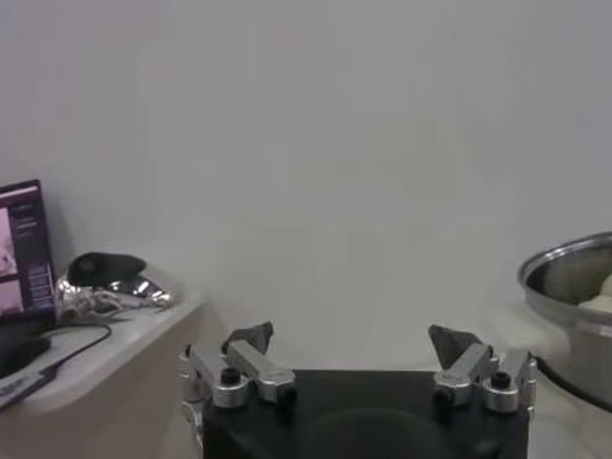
If you stretched a string from the spot at pixel (605, 439) straight to the spot at pixel (373, 299), how long would it be? Roughly is fine.

428 millimetres

Has the spot at pixel (566, 173) got more than 1000 millimetres of space between it and the camera? Yes or no?

no

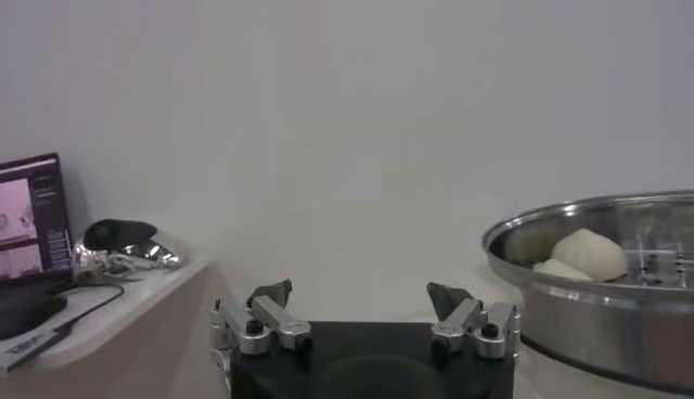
If you stretched a string from the spot at pixel (455, 69) straight to the spot at pixel (385, 319), how long would it be? Roughly is fine.

498 millimetres

Has the spot at pixel (273, 69) got more than 1000 millimetres of space between it and the camera? Yes or no?

no

